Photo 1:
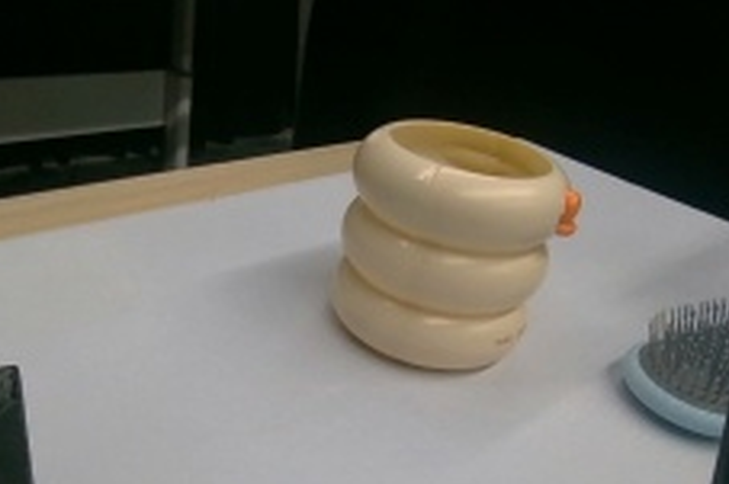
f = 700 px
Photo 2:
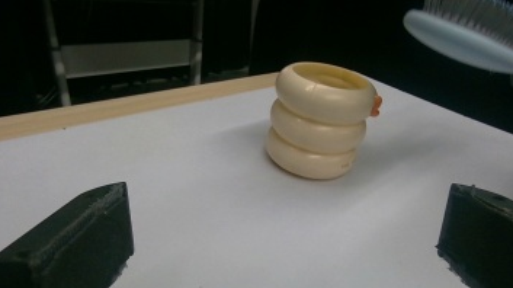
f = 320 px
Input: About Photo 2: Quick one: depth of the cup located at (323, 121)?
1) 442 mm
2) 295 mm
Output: 2
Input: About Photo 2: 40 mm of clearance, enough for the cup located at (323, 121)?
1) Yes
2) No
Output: 2
